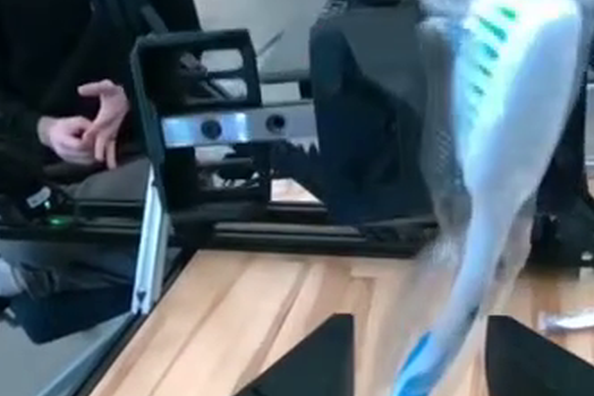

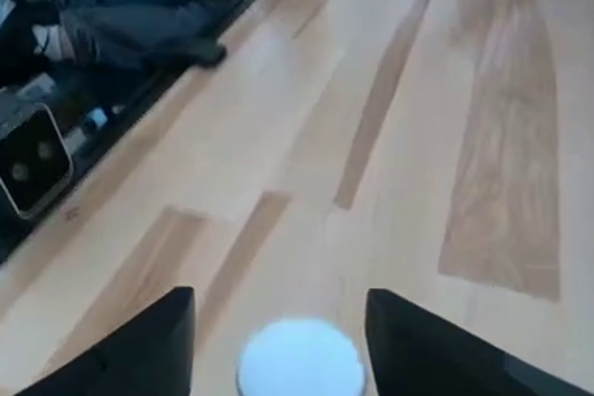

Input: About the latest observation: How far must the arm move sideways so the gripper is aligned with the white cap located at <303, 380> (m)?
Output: 0.001 meters right
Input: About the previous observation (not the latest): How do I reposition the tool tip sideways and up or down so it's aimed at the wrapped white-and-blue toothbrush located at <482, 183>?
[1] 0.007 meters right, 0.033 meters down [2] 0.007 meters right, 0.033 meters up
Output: 2
